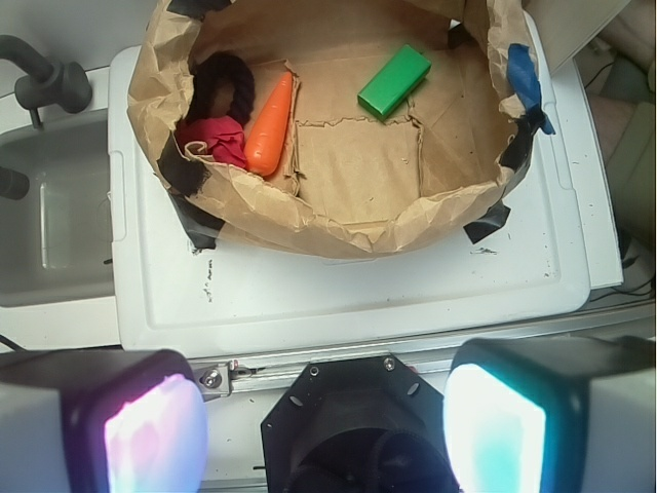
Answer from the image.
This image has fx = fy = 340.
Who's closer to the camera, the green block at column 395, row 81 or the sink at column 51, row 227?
Going with the green block.

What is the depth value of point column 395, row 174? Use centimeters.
About 28.6 centimeters from the camera.

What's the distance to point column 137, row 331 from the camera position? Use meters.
Maybe 0.287 meters.

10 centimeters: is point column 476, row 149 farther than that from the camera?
yes

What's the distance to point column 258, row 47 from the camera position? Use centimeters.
29.5 centimeters.

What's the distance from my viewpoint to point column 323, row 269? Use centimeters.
Point column 323, row 269 sits about 28.7 centimeters away.

